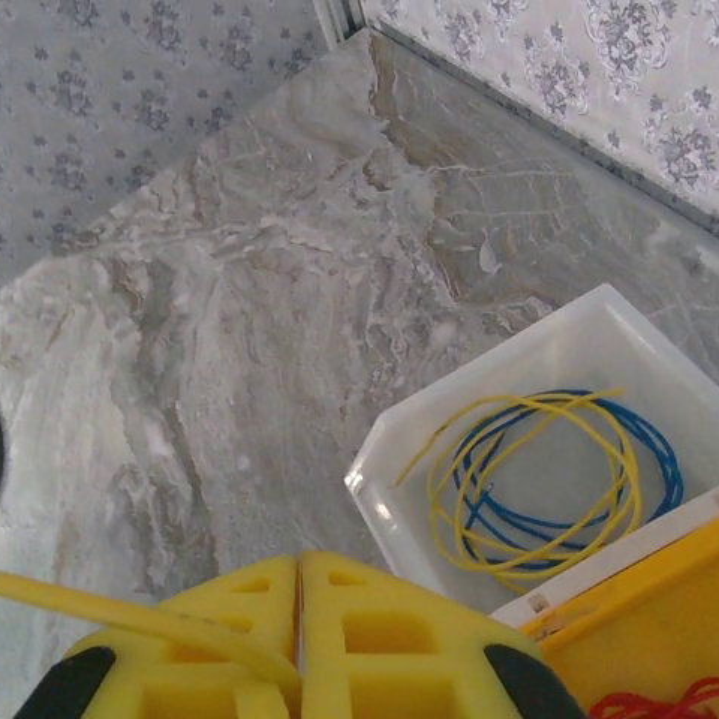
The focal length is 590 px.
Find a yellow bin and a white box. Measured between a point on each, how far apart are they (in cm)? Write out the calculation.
Yellow bin: pixel (682, 617), depth ≈ 28.8 cm
White box: pixel (595, 343), depth ≈ 31.2 cm
Offset in the image plane ≈ 14.1 cm
Depth offset = 31.2 − 28.8 = 2.4 cm
Straight-line distance = √(offset in the image plane² + depth offset²) = √(14.1² + 2.4²) = 14.3 cm
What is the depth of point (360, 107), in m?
0.57
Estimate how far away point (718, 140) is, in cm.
35.1
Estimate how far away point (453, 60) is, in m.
0.55
